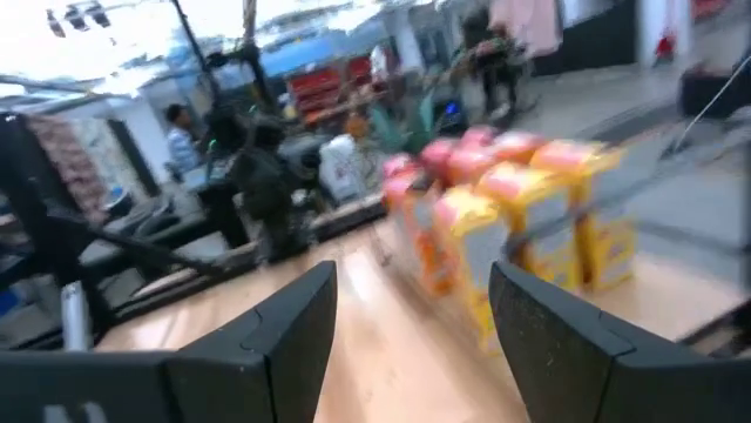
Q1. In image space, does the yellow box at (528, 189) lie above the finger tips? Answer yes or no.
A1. Yes.

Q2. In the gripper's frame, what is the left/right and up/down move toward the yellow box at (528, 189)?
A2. It's 10.7 centimeters to the right and 3.2 centimeters down in the gripper's frame.

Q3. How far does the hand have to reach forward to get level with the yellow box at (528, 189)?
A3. 19.0 centimeters more.

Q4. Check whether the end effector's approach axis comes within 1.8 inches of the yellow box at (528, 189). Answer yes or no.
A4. no

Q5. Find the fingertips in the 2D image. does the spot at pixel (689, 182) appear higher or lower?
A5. The spot at pixel (689, 182) is higher in the 2D image.

